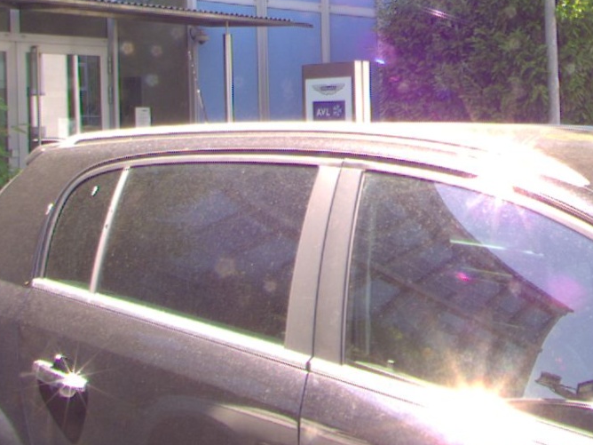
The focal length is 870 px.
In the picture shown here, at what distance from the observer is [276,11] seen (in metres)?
12.7

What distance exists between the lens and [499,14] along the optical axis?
10.4 meters

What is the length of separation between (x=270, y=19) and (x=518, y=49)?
3.97m

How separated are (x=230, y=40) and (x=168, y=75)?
0.96 m

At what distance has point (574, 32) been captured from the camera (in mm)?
10059

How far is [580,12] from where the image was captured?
995cm

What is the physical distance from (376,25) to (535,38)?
13.4ft

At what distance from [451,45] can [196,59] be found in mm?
3378

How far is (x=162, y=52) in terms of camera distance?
1221cm

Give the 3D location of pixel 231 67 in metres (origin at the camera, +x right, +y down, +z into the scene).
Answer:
(-0.71, -1.70, 10.00)

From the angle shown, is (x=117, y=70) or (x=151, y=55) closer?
(x=117, y=70)

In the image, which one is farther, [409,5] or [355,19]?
[355,19]

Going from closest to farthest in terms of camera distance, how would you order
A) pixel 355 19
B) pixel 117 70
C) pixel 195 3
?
1. pixel 117 70
2. pixel 195 3
3. pixel 355 19

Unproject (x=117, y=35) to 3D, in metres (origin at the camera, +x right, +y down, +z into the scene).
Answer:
(-2.12, -2.19, 10.87)

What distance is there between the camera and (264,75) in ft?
41.3

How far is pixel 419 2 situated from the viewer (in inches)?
441

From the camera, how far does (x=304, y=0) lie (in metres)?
13.0

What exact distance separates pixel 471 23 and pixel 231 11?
3.46 metres

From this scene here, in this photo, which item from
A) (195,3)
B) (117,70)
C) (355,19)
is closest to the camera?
(117,70)

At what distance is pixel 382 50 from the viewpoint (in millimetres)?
14035

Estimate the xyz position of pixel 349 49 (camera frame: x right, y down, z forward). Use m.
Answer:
(0.84, -2.62, 13.64)

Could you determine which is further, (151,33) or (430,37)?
(151,33)

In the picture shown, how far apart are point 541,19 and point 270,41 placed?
4.12m
